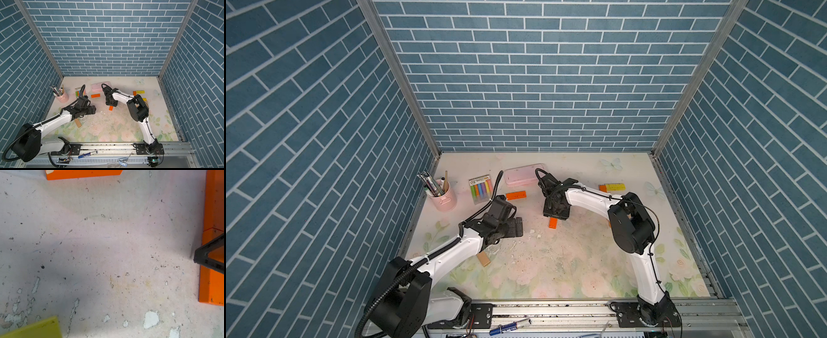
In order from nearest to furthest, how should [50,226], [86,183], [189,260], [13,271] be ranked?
[13,271]
[50,226]
[86,183]
[189,260]

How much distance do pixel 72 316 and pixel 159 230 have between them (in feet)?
0.47

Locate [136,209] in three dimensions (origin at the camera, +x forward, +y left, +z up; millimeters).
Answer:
(196, -28, 50)

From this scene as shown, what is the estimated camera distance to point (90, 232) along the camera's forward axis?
170 mm

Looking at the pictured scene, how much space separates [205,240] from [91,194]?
0.16 m

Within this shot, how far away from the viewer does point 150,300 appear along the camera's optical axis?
6.97 inches

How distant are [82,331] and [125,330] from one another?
4.9cm

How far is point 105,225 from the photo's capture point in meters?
0.18

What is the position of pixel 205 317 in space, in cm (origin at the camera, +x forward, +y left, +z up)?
(19.8, -11.7, -7.6)

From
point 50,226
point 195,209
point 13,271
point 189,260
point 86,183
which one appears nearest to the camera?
point 13,271

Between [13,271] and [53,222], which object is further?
[53,222]

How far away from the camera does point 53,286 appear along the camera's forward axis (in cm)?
14.4

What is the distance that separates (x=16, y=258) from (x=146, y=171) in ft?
0.60

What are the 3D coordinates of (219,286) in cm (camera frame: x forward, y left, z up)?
(19.6, -12.9, -3.8)

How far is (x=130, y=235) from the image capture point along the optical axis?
7.32 inches

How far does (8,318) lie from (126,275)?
0.13 m

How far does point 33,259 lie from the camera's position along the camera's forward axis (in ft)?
0.47

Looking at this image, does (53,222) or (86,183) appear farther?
(86,183)

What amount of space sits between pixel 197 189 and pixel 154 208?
0.08m

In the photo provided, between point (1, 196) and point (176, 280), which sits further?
point (176, 280)

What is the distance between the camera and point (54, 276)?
0.15m

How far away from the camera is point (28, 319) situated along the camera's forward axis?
130 millimetres

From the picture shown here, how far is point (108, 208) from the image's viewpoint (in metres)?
0.18
